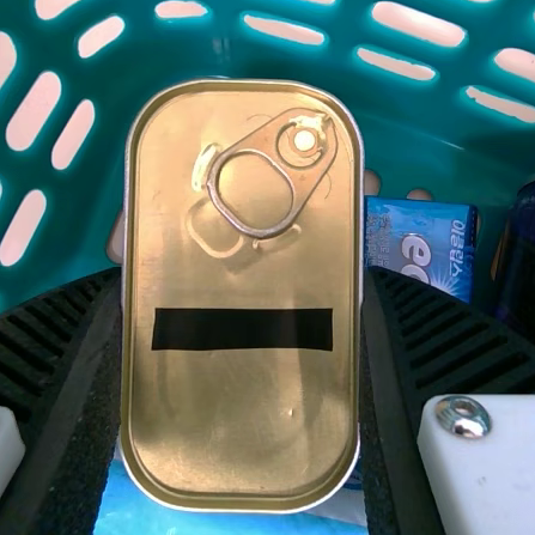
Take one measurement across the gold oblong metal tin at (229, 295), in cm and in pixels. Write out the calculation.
True size ≈ 5.8 cm
Opposite edges: (123, 294), (361, 298)
Size in pixels = √((361 − 123)² + (298 − 294)²) = 238 px
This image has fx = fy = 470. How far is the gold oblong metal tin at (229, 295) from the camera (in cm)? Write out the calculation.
Distance from the camera = focal length × true size / size in pixels = 470 × 5.8 / 238 = 11.5 cm
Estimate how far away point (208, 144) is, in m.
0.116
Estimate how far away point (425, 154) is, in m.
0.156
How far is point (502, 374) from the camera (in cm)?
8.4
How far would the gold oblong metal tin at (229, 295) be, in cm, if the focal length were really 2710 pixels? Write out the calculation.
Distance from the camera = focal length × true size / size in pixels = 2710 × 5.8 / 238 = 66.0 cm
